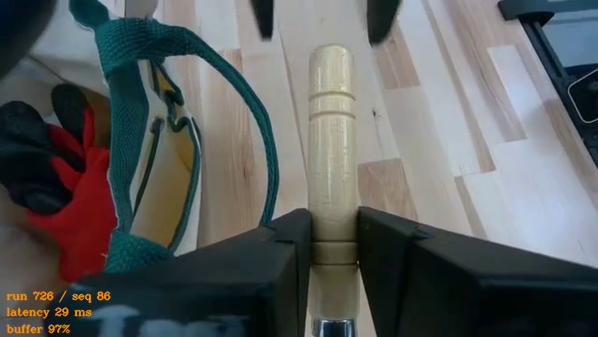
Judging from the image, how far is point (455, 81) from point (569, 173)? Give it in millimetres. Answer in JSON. {"result_mm": 137}
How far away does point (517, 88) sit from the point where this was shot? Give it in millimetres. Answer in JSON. {"result_mm": 314}
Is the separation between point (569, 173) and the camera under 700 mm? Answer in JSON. {"result": true}
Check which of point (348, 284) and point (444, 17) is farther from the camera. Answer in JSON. {"result": "point (444, 17)"}
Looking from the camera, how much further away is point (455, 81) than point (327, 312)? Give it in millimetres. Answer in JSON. {"result_mm": 222}
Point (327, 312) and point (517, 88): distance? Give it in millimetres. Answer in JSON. {"result_mm": 338}
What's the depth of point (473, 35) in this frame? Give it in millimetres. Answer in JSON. {"result_mm": 336}
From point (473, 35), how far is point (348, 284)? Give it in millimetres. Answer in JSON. {"result_mm": 354}
